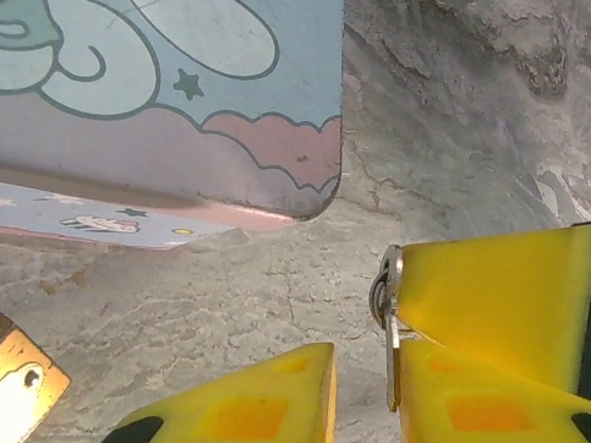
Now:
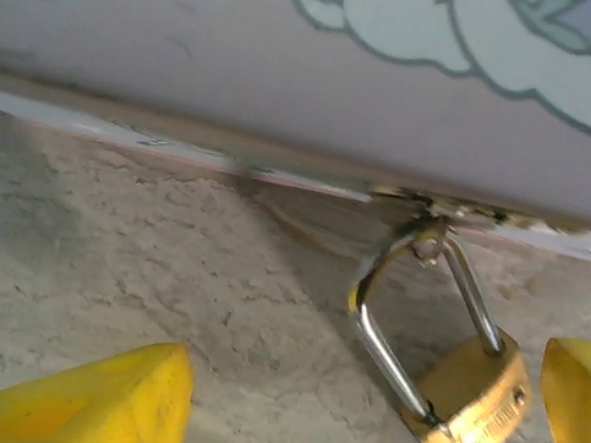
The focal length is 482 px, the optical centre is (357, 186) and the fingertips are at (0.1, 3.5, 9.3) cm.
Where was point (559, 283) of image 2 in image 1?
[114, 272]
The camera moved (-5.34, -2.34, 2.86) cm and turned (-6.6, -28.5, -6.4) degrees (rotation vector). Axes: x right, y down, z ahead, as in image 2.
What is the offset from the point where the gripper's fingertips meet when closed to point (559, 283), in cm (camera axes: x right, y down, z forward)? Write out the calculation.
In image 1: (114, 272)
Lens distortion: small
With the camera's turn undone = (114, 272) rotated by (6.6, 28.5, 6.4) degrees = (369, 197)
Parallax in x = 369 − 559 = -190 px
Pixels from centre = 369 − 357 = 12 px
Depth = (focal length × move right − pixels from centre × move ahead) / parallax = (482 × (-5.34) − 12 × 2.86) / (-190) = (-2573.88 − 34.32) / (-190) = -2608.2 / (-190) = 13.7 cm
Right of the camera = (x − centre x) × depth / focal length = (559 − 357) × 13.7 / 482 = 5.7 cm
Down from the camera = (y − centre y) × depth / focal length = (283 − 186) × 13.7 / 482 = 2.8 cm
From the fingertips = (right, down, depth) − fingertips = (5.7, 2.8, 13.7) − (0.1, 3.5, 9.3) = (5.6, -0.7, 4.4) cm
Is that point where the fingertips would close? no
